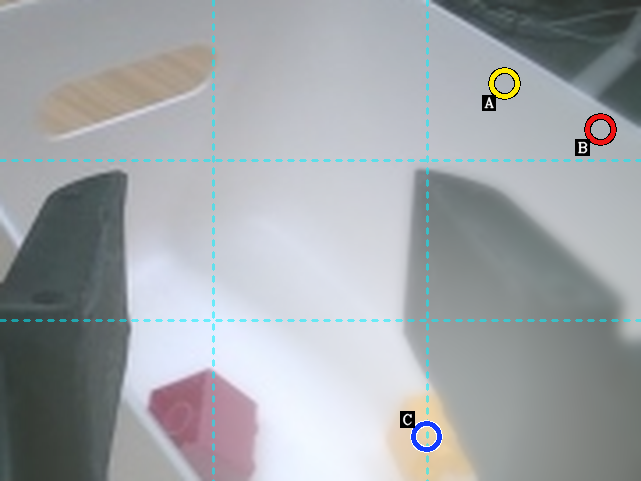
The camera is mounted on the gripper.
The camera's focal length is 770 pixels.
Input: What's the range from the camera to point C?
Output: 29.2 centimetres
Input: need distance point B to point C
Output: 12.3 centimetres
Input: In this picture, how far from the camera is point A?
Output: 27.8 centimetres
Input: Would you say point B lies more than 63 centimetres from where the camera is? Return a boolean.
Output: False
